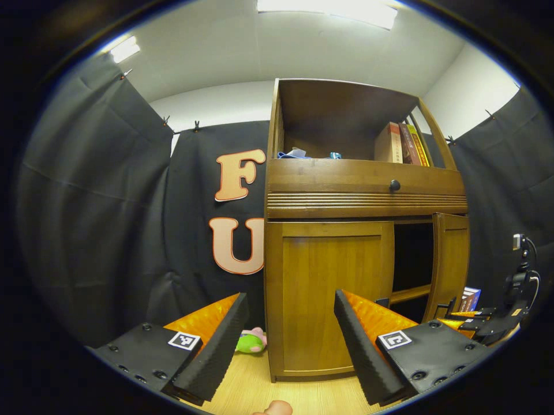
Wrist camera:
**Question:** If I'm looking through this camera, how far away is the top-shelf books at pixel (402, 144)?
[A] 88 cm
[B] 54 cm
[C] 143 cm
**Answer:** B

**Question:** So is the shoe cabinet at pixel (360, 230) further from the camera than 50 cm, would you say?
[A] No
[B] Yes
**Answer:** A

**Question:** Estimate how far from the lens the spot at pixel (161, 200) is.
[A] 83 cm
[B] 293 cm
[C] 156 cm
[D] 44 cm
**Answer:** A

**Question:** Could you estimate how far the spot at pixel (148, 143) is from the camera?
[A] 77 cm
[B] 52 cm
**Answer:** A

